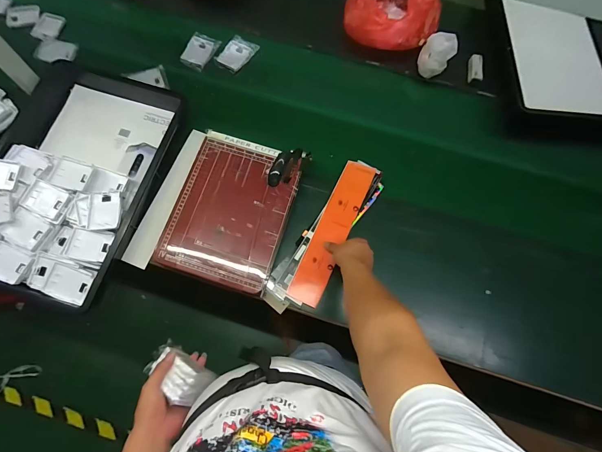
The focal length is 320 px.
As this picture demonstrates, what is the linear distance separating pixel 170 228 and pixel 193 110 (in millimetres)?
377

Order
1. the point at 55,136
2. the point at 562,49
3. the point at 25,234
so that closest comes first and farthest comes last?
1. the point at 25,234
2. the point at 55,136
3. the point at 562,49

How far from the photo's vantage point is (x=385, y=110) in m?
0.965

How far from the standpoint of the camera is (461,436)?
0.243 meters

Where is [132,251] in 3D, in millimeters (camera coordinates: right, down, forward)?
(-400, 61, 727)

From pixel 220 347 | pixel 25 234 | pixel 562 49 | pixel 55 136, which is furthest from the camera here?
pixel 220 347

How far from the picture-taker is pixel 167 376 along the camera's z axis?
0.537 meters

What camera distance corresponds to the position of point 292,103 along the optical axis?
97.6cm

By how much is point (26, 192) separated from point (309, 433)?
775mm

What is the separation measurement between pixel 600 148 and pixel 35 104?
4.988ft

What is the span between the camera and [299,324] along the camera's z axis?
1.348m

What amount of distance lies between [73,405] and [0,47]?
134.2 cm

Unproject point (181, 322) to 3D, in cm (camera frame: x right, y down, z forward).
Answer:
(-58.4, 46.5, 150.1)

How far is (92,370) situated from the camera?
130.9 centimetres

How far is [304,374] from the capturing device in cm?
45.0

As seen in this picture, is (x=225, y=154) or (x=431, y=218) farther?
(x=431, y=218)

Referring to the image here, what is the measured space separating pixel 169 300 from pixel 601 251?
5.209ft

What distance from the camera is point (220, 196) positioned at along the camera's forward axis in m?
0.725

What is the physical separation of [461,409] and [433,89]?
0.859m

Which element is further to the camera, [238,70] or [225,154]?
[238,70]

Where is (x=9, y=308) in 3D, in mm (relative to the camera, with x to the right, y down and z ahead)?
(-1373, 390, 1409)

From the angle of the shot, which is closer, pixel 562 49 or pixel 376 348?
pixel 376 348

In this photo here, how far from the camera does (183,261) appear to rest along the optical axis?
26.93 inches
